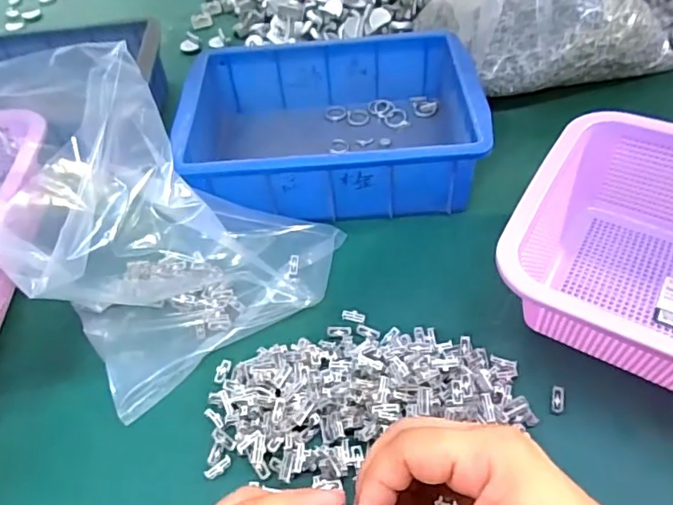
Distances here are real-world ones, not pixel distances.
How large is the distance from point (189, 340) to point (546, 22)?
414 mm

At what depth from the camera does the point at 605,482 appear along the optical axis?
1.016 ft

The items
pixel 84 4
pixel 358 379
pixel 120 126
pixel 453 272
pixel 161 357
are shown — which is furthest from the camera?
pixel 84 4

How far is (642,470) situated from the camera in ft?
1.014

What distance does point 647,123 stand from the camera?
39.1cm

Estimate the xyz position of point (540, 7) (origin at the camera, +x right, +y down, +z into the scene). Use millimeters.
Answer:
(181, -218, 484)

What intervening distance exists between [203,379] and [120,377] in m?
0.054

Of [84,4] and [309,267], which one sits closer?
[309,267]

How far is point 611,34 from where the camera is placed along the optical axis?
48.7 centimetres

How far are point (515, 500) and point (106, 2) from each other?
31.19 inches

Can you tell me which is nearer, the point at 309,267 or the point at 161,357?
the point at 161,357

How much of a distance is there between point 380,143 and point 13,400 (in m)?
0.356

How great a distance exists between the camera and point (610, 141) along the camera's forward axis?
0.403 metres

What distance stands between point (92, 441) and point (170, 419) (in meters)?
0.048

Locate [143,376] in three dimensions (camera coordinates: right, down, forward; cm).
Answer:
(-12.9, 8.3, 35.8)

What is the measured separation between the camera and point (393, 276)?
408 mm

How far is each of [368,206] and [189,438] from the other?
218 mm

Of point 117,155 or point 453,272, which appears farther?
point 453,272

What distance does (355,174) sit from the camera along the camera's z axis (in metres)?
0.413

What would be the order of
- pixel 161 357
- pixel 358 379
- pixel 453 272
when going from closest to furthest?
pixel 358 379 → pixel 161 357 → pixel 453 272

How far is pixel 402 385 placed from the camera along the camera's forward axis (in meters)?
0.321

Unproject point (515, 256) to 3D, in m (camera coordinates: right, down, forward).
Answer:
(0.105, 0.002, 0.320)

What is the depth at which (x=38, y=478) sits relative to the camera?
323 mm
